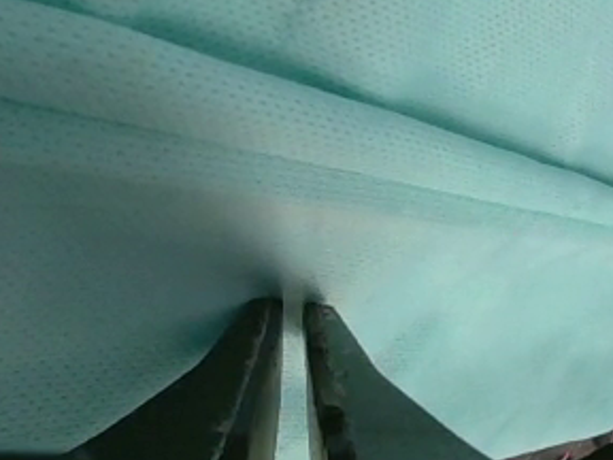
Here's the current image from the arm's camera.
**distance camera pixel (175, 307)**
13.2 centimeters

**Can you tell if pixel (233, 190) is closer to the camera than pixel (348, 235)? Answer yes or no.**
Yes

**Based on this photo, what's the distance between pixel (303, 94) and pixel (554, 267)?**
11.2 centimeters

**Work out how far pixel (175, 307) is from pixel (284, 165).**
2.9 centimeters

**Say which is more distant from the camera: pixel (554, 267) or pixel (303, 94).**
Pixel (554, 267)

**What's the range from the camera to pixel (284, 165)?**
12.4 centimeters

